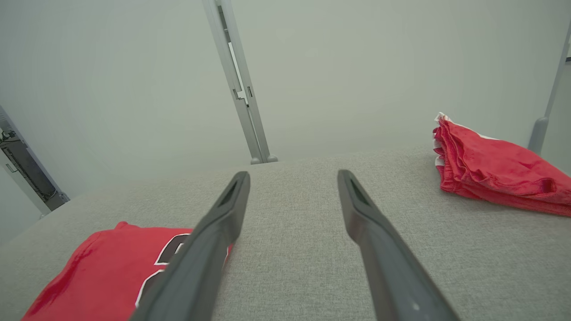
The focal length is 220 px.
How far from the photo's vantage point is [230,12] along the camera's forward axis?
64.2cm

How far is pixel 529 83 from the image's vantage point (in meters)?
0.646

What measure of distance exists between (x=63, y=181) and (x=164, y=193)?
3.171 feet

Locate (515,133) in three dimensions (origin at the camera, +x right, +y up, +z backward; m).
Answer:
(0.776, 0.092, -0.720)

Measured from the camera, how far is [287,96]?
740mm

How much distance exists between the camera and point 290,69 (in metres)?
0.699

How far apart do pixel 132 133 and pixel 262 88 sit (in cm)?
55.6

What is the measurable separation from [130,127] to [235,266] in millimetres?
846

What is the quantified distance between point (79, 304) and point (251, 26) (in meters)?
0.712

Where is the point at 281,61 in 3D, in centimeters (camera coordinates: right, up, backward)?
(-1.4, 31.0, -69.0)

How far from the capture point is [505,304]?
171 millimetres

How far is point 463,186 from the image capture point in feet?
0.878

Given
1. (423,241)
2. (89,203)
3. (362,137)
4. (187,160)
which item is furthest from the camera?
(187,160)

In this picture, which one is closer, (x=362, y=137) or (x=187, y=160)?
(x=362, y=137)

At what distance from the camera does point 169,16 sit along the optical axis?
26.08 inches

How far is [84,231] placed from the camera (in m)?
0.391

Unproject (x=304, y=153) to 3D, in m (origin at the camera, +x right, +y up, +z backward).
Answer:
(0.070, 0.027, -0.830)

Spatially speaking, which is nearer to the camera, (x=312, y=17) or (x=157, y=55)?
(x=312, y=17)

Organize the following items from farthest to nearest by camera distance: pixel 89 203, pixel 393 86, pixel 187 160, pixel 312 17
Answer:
1. pixel 187 160
2. pixel 393 86
3. pixel 312 17
4. pixel 89 203

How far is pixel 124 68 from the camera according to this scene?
2.444 feet

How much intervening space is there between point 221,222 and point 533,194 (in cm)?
33.2

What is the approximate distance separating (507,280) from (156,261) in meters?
0.343

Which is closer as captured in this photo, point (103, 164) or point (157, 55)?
point (157, 55)
